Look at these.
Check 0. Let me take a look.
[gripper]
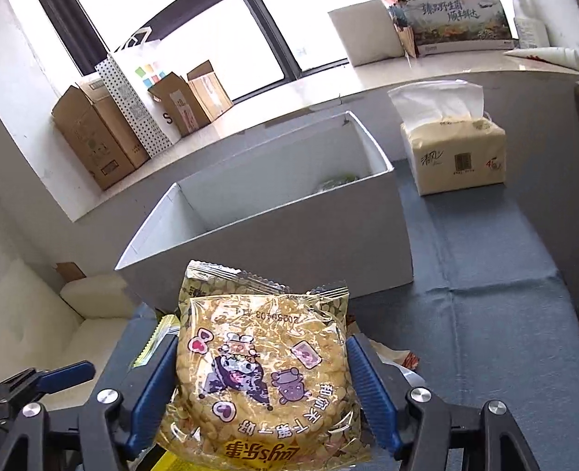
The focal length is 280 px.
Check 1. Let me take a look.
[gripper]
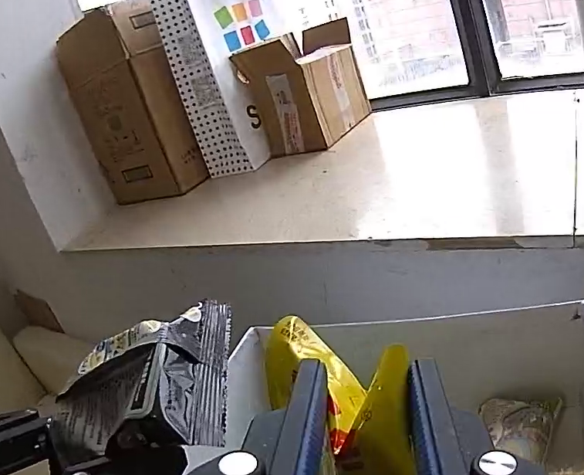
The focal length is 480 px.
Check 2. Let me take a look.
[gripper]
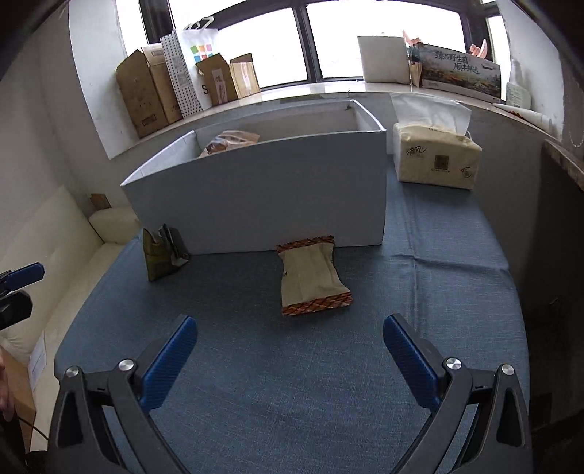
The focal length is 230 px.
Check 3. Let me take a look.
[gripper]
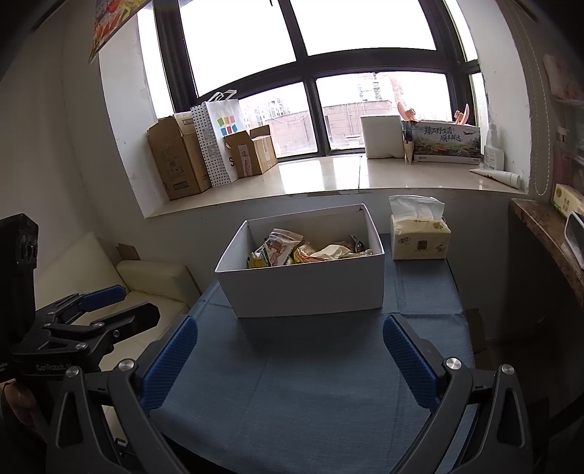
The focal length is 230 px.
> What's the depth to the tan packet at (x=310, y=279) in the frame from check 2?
0.19 m
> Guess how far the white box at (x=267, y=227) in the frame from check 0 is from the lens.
0.22 m
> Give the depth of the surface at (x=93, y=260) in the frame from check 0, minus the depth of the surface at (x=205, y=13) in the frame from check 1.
0.12 m
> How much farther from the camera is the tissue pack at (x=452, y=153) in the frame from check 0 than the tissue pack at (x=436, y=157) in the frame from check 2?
0.05 m
